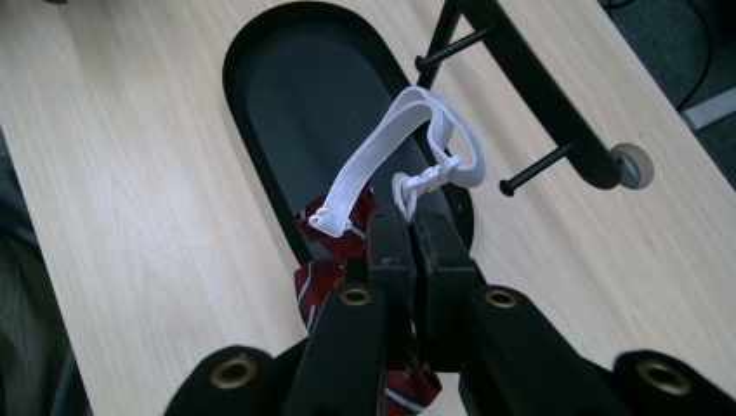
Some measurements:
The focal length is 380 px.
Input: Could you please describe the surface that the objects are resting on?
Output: They are on a table with a light wood-grain top.
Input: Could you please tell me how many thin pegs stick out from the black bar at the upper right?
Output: Two pegs
Input: Compute the depth of the peg seen at [542, 165] in camera coordinates. Give it in mm. No need to be exact. Say it as you would aloud.
Output: One hundred sixty-six millimetres.
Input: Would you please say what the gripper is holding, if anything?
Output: A dark red striped bow tie with a white strap
